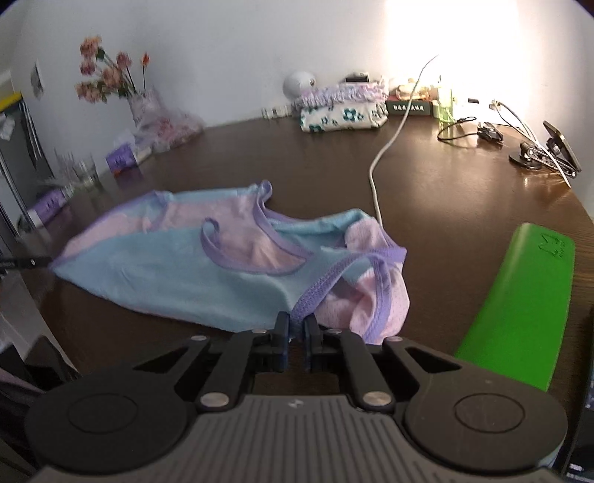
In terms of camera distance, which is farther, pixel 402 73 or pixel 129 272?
pixel 402 73

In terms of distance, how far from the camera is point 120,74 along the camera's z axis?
2.342 ft

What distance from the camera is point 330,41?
574mm

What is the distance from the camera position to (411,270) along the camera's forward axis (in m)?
0.204

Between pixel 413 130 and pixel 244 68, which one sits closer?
pixel 413 130

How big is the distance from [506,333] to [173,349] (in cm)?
15.5

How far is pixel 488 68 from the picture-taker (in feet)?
1.442

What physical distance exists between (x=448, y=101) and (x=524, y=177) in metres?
0.291

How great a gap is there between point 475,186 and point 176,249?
349 mm

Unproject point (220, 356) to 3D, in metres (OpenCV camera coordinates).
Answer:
(-0.023, 0.030, 0.075)

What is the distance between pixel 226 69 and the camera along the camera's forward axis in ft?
2.419

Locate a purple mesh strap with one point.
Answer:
(319,282)

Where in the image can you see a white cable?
(372, 168)

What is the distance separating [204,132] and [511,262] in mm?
928

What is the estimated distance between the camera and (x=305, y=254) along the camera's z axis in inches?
8.92

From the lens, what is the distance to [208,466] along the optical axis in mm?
36

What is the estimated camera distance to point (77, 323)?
23.5cm

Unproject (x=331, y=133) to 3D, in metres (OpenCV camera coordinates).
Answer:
(0.067, -0.237, 0.513)

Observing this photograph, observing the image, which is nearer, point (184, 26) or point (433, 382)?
point (433, 382)
